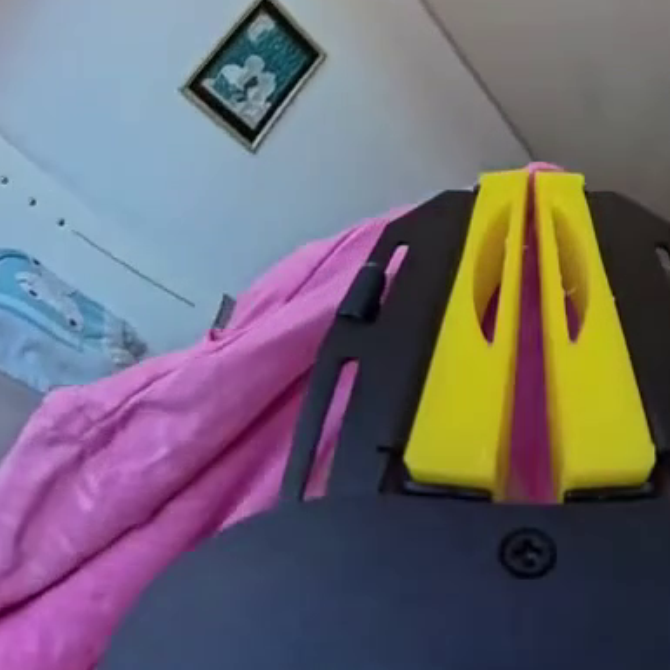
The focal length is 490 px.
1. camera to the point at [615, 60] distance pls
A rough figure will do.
roughly 88 inches
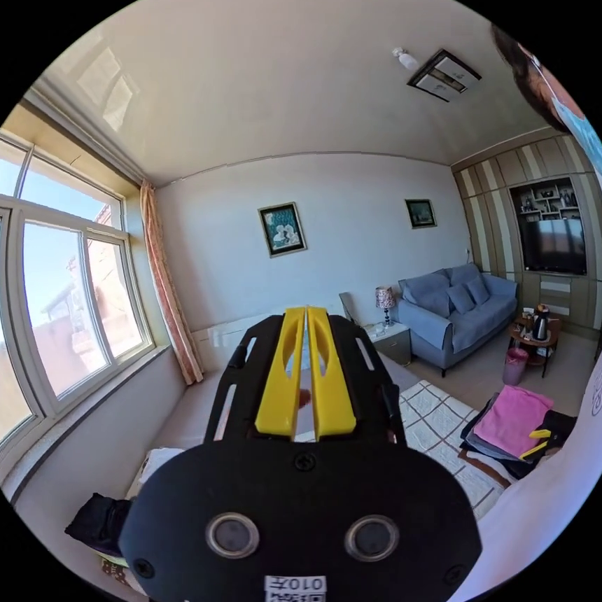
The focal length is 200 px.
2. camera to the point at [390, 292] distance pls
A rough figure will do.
roughly 113 inches
